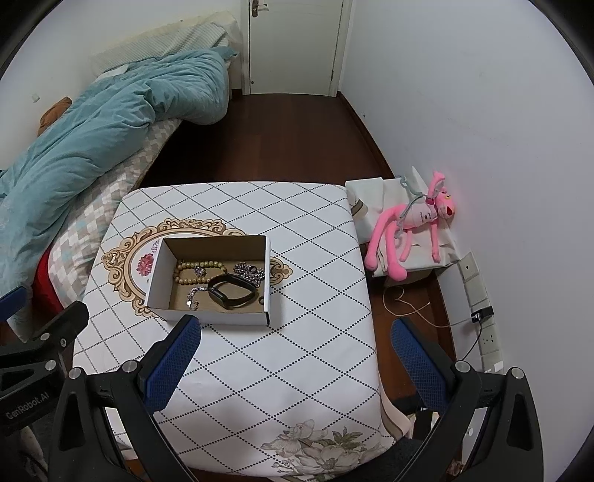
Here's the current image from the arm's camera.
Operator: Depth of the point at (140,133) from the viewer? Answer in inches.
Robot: roughly 20.4 in
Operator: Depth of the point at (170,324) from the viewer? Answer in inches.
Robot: roughly 12.7 in
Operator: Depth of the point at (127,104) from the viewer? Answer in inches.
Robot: roughly 17.3 in
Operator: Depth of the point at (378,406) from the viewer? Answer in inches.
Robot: roughly 10.9 in
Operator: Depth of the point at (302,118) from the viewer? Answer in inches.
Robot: roughly 61.5 in
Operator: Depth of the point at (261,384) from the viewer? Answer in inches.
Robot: roughly 11.5 in
